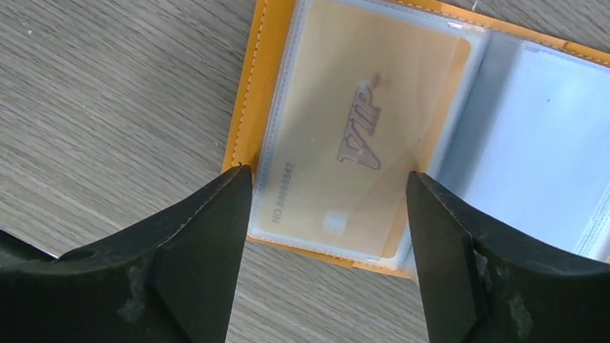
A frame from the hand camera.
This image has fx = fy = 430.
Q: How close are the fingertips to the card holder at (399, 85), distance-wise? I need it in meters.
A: 0.042 meters
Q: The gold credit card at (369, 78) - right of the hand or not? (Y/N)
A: Y
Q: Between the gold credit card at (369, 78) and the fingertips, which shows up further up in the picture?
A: the gold credit card at (369, 78)
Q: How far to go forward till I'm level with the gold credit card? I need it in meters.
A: 0.020 meters
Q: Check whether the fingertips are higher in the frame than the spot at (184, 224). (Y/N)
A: Y
